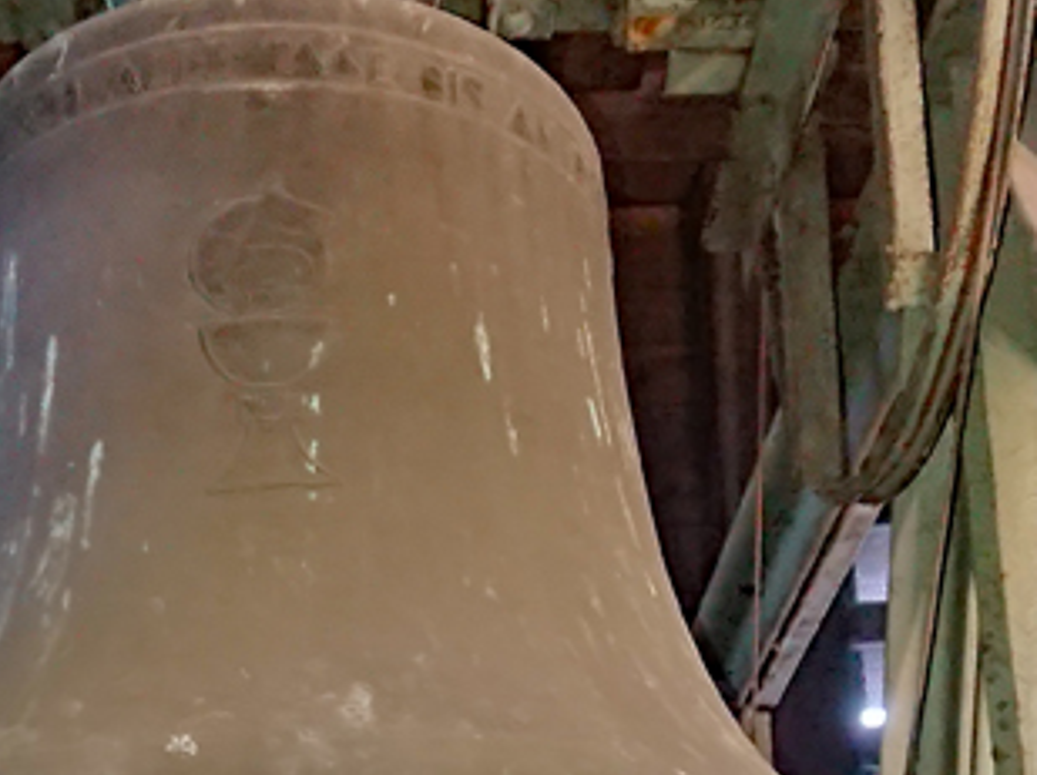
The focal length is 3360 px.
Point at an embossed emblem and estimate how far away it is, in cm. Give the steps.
Pixel: (266, 333)
Edge pixels: (260, 196), (276, 488)
Size in pixels = sqrt((276 - 260)^2 + (488 - 196)^2) = 292 px
Physical size: about 25.6 cm
Distance from the camera = focal length * physical size / size in pixels = 3360 * 25.6 / 292 = 294.6 cm
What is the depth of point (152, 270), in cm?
299.0
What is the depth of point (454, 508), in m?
2.879
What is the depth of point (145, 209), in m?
3.015
